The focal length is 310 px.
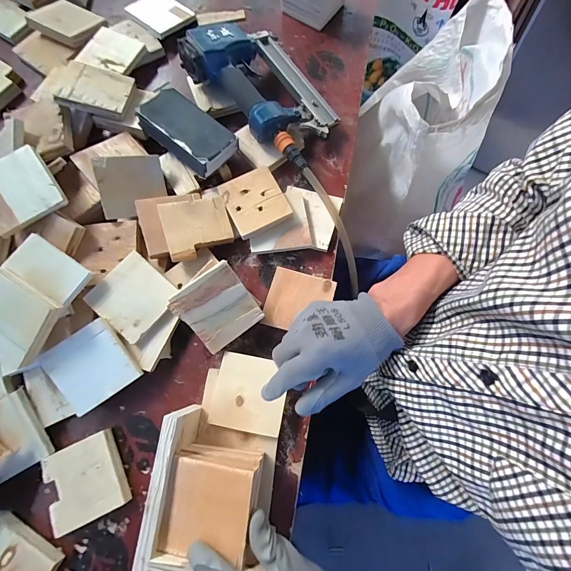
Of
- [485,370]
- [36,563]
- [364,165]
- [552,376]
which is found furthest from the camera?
[364,165]

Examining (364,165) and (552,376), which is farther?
(364,165)

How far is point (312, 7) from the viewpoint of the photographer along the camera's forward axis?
0.547 meters

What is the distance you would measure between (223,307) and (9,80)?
0.539 metres

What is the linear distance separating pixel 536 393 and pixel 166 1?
80.1 cm

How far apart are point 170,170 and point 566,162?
19.27 inches

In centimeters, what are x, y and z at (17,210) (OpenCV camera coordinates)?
(-34.4, -9.7, 42.8)

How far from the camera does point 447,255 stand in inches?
12.68

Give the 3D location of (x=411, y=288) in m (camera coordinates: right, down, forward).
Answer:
(0.135, 0.003, 0.326)

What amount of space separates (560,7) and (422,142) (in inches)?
53.82

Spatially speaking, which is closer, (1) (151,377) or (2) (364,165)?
(1) (151,377)

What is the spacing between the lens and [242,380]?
0.407m

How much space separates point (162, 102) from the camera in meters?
0.472

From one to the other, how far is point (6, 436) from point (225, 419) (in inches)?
10.40

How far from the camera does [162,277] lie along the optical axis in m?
0.438

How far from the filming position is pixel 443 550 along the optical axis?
879mm

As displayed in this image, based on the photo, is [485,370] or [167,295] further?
[167,295]

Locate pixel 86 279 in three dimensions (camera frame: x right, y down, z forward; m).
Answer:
(-0.253, -0.008, 0.419)

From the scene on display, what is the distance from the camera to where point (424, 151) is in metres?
0.458

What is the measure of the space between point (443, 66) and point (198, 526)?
3.039 ft

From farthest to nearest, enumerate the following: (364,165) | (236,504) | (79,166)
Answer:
(364,165) > (79,166) > (236,504)

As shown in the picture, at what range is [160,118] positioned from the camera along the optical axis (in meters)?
0.465

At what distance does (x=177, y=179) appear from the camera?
1.617ft
